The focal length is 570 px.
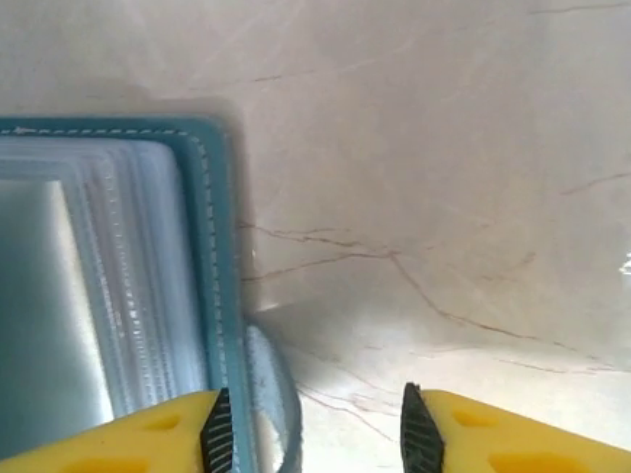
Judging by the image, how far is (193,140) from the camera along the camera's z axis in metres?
0.101

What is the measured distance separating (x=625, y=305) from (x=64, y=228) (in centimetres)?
9.7

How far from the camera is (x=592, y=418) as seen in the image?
109 mm

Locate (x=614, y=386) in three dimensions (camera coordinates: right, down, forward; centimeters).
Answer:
(5.4, 2.7, 10.5)

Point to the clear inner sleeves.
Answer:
(25, 306)

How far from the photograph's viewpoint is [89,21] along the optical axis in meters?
0.098

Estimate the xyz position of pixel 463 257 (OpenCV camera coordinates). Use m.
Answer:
(0.026, 0.004, 0.101)

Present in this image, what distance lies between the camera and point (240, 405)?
12.2 centimetres

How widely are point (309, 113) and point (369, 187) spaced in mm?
16

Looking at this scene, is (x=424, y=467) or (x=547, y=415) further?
(x=547, y=415)

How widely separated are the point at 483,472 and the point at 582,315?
46 mm

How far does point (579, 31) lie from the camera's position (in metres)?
0.083

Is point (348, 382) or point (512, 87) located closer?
point (512, 87)

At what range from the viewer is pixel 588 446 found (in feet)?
0.233

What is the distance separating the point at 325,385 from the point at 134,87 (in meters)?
0.069

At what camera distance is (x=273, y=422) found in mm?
122

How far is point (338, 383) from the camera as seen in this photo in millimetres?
118
